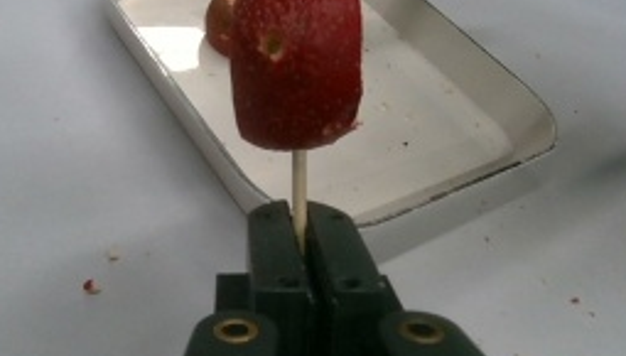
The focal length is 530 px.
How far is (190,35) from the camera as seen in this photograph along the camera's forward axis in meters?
0.206

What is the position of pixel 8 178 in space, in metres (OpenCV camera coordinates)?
(-0.083, 0.000, 0.135)

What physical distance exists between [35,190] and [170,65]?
74mm

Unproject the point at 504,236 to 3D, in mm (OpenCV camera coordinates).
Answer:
(66, 21, 197)

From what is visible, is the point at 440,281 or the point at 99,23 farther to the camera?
the point at 99,23

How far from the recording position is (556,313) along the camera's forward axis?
179 millimetres

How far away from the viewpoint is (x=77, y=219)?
13.4 cm

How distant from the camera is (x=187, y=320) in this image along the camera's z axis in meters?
0.127

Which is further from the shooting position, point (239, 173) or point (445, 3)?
point (445, 3)

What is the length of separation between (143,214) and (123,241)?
0.011 m

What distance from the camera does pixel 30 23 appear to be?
0.596 feet

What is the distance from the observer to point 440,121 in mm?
228

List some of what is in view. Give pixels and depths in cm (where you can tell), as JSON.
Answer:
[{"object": "white tray", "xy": [455, 79], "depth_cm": 25.5}, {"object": "thin wooden skewer", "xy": [300, 182]}]

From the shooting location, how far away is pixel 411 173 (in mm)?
197

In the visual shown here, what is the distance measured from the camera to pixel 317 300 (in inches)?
3.17

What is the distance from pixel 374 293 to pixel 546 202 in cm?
16.7

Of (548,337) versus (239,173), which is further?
(548,337)

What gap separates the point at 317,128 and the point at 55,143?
0.333 feet
